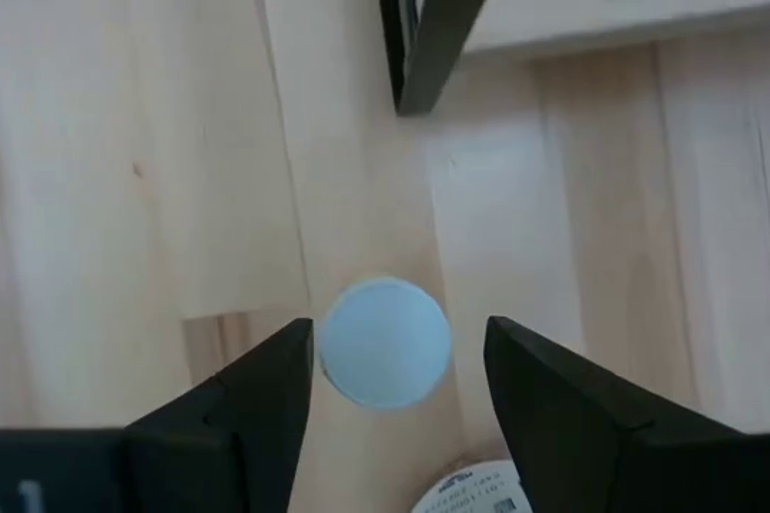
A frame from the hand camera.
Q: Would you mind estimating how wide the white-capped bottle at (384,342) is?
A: About 0.025 m.
